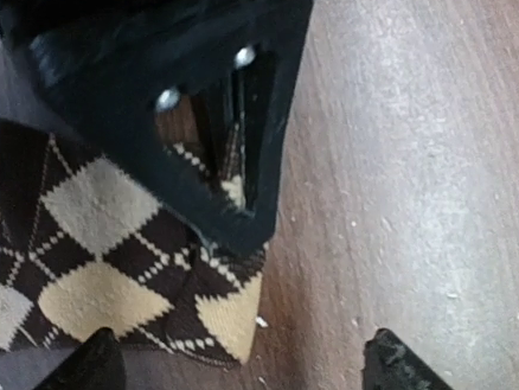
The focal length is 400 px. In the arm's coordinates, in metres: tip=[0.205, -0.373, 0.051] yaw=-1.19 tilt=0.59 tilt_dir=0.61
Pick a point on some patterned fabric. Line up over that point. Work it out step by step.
Patterned fabric: at (53, 249)
Where the gripper would land: (255, 323)
Gap right in the image ≈ -0.079 m
Gap up in the image ≈ 0.019 m
Image right, in the arm's axes = (cos(yaw), sin(yaw)) = (cos(-1.19), sin(-1.19)) = (0.372, -0.928)
Image up, in the arm's axes = (-sin(yaw), cos(yaw)) = (0.928, 0.372)
Move = gap right × image right + gap up × image up = -0.079 × (0.372, -0.928) + 0.019 × (0.928, 0.372) = (-0.012, 0.080) m
Goal = tip + move = (0.205, -0.373) + (-0.012, 0.080) = (0.193, -0.293) m
Length of the move = √((-0.012)² + 0.080²) = 0.081 m
Lined up to begin with (within 0.02 m)? 0.081 ≥ 0.02, so no
